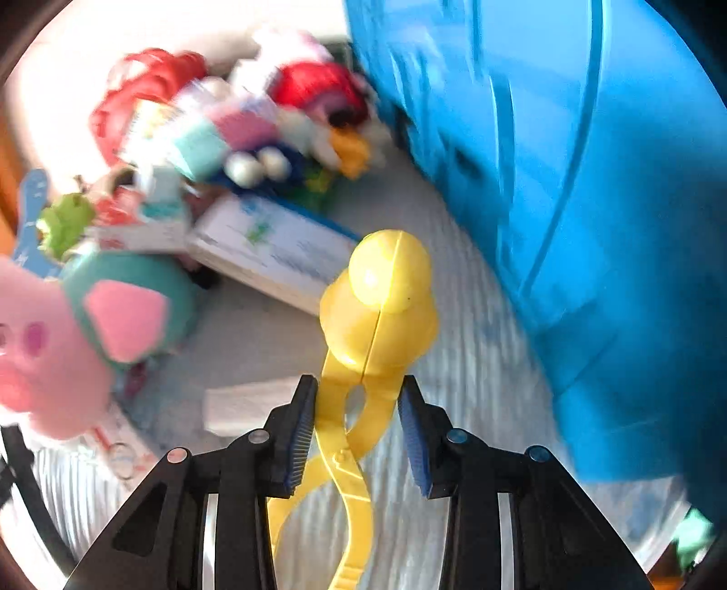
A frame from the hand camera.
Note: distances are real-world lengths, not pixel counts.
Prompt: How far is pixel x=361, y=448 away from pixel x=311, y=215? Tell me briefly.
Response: 181 millimeters

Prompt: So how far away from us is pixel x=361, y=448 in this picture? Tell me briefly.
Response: Somewhere near 108 millimeters.

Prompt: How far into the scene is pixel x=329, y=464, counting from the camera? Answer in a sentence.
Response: That's 101 millimeters.

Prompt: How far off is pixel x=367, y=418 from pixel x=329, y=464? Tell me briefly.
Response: Looks like 25 millimeters.

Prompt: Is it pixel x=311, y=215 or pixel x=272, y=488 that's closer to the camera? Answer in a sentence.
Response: I'd say pixel x=272, y=488.

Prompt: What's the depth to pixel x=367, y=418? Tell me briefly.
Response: 110 millimeters, roughly.

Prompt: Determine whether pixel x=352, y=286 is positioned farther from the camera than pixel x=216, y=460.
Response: Yes.

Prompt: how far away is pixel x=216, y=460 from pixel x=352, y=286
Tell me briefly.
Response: Best guess: 76 millimeters.

